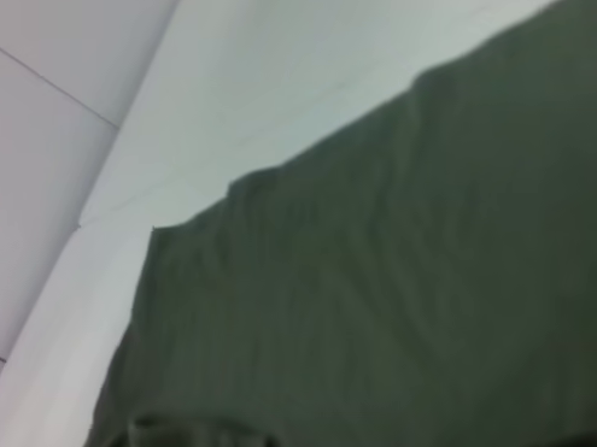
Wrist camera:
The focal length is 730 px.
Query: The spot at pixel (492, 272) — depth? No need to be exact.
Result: The spot at pixel (492, 272) sits 14 inches from the camera.
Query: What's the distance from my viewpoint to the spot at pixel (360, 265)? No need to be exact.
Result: Seen from the camera, the spot at pixel (360, 265) lies at a depth of 18 inches.
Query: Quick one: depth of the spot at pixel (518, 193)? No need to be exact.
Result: The camera is separated from the spot at pixel (518, 193) by 15 inches.
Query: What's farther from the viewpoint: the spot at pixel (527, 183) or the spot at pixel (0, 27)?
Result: Of the two, the spot at pixel (527, 183) and the spot at pixel (0, 27), the farther is the spot at pixel (0, 27).
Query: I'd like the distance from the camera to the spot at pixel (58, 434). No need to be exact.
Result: The z-distance from the camera to the spot at pixel (58, 434) is 28 inches.
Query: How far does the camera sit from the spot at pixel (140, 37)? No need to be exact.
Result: The spot at pixel (140, 37) is at a depth of 48 inches.
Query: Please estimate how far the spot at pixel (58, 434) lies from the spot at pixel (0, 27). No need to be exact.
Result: The distance separating the spot at pixel (58, 434) and the spot at pixel (0, 27) is roughly 25 inches.
